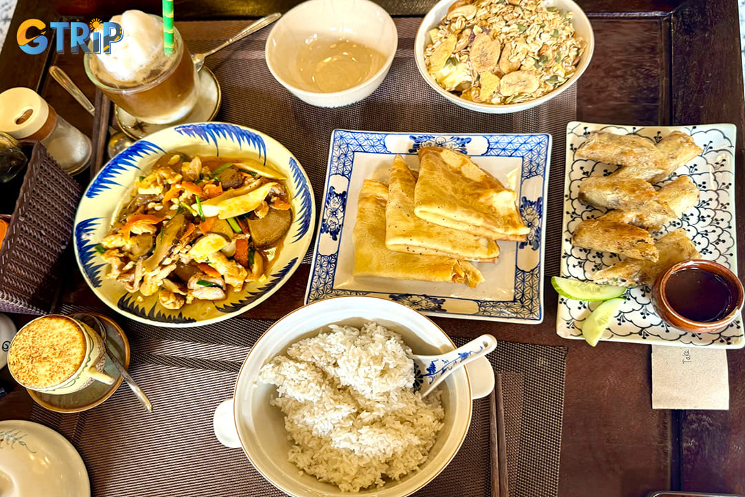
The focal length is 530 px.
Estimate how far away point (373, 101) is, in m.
0.59
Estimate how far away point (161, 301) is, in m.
0.49
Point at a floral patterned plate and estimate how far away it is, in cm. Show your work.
Position in the image: (430, 297)
Edge pixels: (323, 210), (542, 239)
Size in the image = sqrt((542 - 323)^2 + (239 - 210)^2) = 221 px
Actual size: about 21.5 cm
Depth = focal length * actual size / size in the image = 530 * 21.5 / 221 = 51.6 cm
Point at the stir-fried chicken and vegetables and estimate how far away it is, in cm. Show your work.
Position in the image: (198, 228)
Edge pixels: (109, 263), (286, 193)
Size in the image = sqrt((286 - 109)^2 + (263 - 193)^2) = 190 px
Actual size: about 18.8 cm
Depth = focal length * actual size / size in the image = 530 * 18.8 / 190 = 52.4 cm
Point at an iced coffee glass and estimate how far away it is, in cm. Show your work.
Position in the image: (146, 72)
Edge pixels: (112, 19), (186, 114)
Size in the image = sqrt((186 - 112)^2 + (114 - 19)^2) = 120 px
Actual size: about 11.8 cm
Depth = focal length * actual size / size in the image = 530 * 11.8 / 120 = 52.1 cm
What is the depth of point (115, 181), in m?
0.55
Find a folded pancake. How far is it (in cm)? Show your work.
Position in the image: (392, 259)
Edge pixels: (356, 219), (472, 287)
Size in the image = sqrt((472 - 356)^2 + (287 - 219)^2) = 134 px
Actual size: about 12.6 cm
Depth = focal length * actual size / size in the image = 530 * 12.6 / 134 = 49.8 cm
